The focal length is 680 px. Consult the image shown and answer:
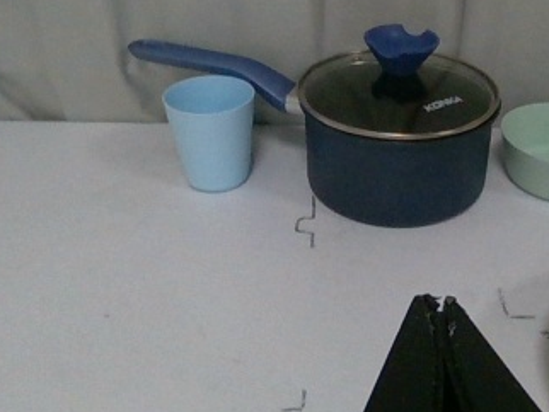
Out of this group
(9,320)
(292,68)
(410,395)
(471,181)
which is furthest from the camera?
(292,68)

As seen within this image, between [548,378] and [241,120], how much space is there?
31.2 cm

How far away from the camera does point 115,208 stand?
1.976 ft

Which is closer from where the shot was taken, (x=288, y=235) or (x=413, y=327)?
(x=413, y=327)

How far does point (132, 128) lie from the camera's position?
72.5cm

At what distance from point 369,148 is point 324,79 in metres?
0.098

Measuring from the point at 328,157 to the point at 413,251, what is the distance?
0.100 m

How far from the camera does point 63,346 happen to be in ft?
1.545

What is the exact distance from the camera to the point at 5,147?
702mm

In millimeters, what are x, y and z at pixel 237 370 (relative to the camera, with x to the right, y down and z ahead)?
(-22, 103, 441)

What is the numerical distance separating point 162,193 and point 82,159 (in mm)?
107

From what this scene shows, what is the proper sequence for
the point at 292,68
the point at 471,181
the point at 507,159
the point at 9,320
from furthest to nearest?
the point at 292,68, the point at 507,159, the point at 471,181, the point at 9,320

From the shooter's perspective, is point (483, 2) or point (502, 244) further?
point (483, 2)

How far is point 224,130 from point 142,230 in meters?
0.105

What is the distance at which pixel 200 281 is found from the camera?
0.515 m

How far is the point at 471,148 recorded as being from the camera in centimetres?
51.8

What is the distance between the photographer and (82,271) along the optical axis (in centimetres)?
53.4

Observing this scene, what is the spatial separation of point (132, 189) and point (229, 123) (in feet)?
0.385

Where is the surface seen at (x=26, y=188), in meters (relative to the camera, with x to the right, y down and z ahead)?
(-0.218, -0.017, 0.636)

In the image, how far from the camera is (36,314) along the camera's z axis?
19.70 inches

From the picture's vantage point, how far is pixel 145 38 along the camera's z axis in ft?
2.105

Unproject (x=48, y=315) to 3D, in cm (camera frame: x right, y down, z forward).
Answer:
(-15.4, 7.5, 49.8)

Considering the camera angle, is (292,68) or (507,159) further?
(292,68)
